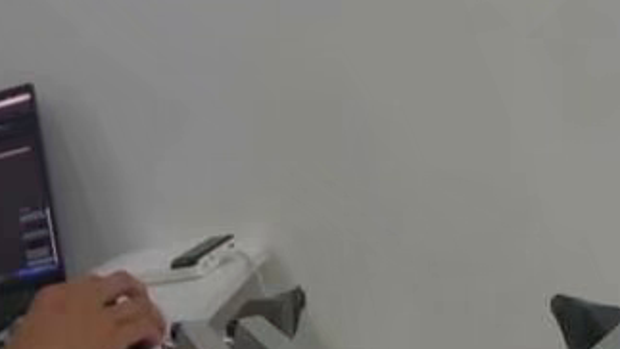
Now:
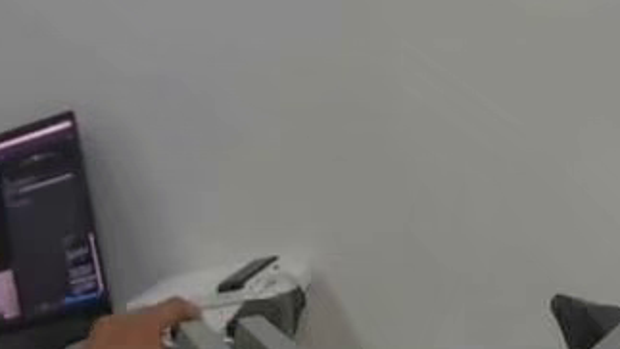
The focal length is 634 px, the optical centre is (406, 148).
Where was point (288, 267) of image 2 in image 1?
[243, 245]
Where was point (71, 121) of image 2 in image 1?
[30, 94]
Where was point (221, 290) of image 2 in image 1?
[175, 266]
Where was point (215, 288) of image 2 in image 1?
[170, 264]
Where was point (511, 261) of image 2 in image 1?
[461, 246]
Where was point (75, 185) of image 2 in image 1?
[33, 158]
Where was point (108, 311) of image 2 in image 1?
[58, 281]
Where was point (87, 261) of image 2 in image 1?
[44, 238]
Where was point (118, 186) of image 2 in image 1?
[76, 161]
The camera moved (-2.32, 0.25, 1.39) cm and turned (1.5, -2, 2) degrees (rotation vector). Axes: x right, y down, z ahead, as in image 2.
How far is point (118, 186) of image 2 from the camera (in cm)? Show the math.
Match in image 1: (76, 161)
Lens distortion: small
With the camera's turn undone = (76, 161) rotated by (-1.5, 2, -2) degrees = (104, 188)
Shift in x = 104 - 118 = -14 px
Pixels from centre = 104 - 406 = -302 px
Depth = (focal length * move right - pixels from centre * move ahead) / shift = (634 * (-2.32) - (-302) * 1.39) / (-14) = (-1470.88 - (-419.78)) / (-14) = -1051.1 / (-14) = 75.1 cm
